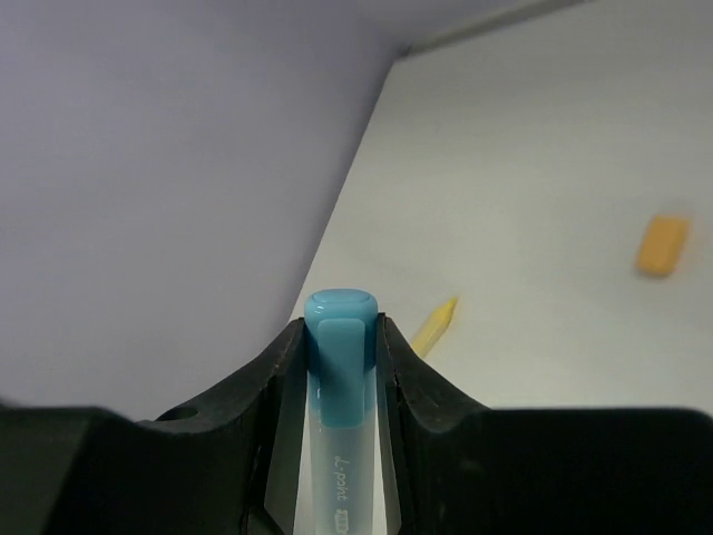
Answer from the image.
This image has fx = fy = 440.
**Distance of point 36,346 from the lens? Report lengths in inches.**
22.2 inches.

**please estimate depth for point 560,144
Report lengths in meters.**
0.416 meters.

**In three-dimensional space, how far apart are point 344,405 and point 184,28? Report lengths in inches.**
23.8 inches.

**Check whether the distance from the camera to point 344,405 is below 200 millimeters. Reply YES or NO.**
YES.

